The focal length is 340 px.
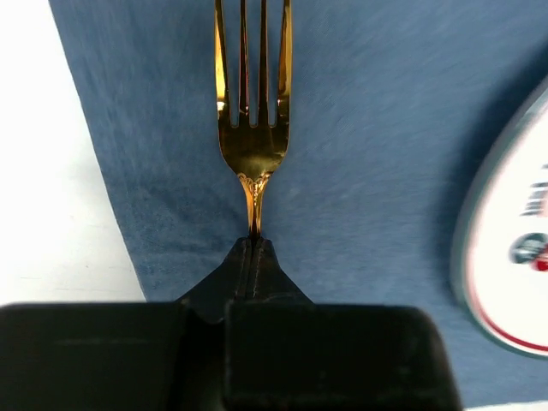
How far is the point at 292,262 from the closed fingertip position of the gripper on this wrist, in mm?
22

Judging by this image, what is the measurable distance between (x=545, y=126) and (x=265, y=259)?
4.52 inches

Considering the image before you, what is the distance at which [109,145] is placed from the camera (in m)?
0.126

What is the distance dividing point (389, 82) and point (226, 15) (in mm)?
60

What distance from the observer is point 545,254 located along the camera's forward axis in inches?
6.52

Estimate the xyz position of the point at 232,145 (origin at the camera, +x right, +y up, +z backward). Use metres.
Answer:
(-0.013, 0.023, -0.122)

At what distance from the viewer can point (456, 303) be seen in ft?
0.604

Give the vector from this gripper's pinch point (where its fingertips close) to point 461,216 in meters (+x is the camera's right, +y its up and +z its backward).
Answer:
(0.094, 0.013, -0.002)

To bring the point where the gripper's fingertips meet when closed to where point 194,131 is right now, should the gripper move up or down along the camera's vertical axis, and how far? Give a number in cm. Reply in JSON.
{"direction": "up", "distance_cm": 4.5}

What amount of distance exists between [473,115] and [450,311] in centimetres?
11.4

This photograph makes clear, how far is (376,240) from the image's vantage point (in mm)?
157

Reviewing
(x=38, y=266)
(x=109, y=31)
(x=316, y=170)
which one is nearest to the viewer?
(x=109, y=31)

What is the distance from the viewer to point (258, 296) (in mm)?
83

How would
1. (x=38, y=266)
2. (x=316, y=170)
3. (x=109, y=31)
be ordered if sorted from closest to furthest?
(x=109, y=31) < (x=316, y=170) < (x=38, y=266)

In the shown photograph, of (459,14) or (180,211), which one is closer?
(459,14)

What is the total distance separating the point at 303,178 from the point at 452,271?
0.088 metres

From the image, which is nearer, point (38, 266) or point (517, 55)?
point (517, 55)

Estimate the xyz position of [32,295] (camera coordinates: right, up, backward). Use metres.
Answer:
(-0.117, -0.043, -0.166)

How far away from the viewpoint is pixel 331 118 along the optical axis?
4.91 inches

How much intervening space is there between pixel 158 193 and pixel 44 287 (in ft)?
0.272

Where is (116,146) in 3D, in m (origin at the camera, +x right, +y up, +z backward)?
(-0.057, 0.023, -0.126)

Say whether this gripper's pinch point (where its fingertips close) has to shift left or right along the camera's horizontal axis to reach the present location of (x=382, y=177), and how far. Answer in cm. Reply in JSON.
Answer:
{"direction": "right", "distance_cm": 5.3}

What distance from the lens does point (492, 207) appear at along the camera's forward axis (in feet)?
0.466

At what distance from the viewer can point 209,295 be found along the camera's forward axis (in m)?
0.083

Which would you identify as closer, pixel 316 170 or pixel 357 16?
pixel 357 16

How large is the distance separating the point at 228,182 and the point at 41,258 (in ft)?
0.316

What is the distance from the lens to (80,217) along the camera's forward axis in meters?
0.144
